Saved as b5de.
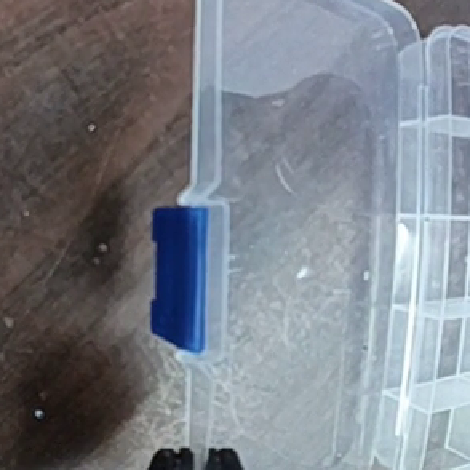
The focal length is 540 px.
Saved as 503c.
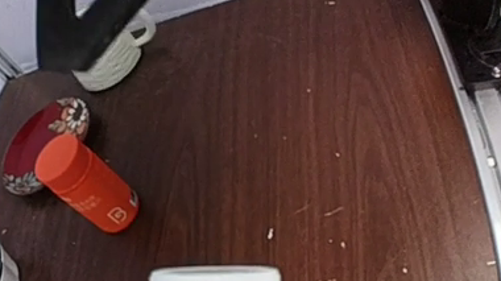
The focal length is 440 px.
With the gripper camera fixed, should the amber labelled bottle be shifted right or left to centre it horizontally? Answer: right
